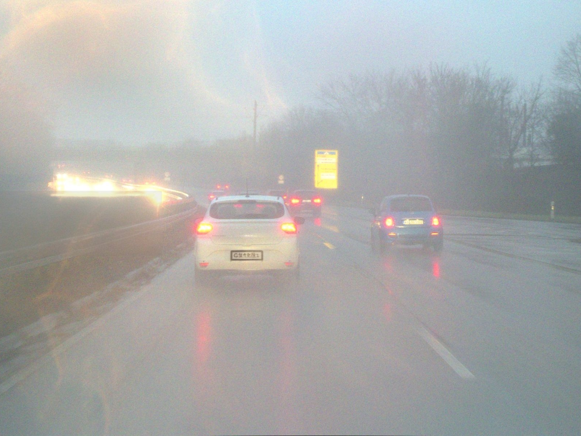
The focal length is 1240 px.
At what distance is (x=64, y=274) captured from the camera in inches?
817

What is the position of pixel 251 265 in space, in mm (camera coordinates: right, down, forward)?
(-593, 717, 19086)

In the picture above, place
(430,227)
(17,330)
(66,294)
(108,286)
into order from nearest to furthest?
(17,330) → (66,294) → (108,286) → (430,227)

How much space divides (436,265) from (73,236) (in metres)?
11.4

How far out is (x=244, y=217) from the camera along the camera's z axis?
1910 cm

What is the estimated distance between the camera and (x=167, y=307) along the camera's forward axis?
19.1 metres

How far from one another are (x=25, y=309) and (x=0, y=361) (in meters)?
4.20

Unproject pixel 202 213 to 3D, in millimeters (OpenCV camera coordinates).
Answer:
(-1355, -71, 19068)

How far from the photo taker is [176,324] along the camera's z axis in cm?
1902

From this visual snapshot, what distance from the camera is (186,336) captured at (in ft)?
61.9

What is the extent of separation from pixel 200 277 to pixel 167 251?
0.66 m

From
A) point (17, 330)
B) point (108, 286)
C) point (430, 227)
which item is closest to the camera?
point (17, 330)

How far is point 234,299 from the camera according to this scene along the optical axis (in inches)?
750

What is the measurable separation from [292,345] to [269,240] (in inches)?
64.6

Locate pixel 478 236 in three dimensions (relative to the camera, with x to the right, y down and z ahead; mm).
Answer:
(4647, 451, 30651)

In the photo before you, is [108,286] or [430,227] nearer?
[108,286]

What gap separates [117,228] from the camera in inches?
1081

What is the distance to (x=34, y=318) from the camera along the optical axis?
46.9ft

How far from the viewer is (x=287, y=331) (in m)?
19.1

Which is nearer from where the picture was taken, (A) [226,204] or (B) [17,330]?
(B) [17,330]

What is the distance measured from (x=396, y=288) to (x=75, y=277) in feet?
40.2

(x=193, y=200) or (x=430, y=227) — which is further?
(x=430, y=227)

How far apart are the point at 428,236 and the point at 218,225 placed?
1234 centimetres
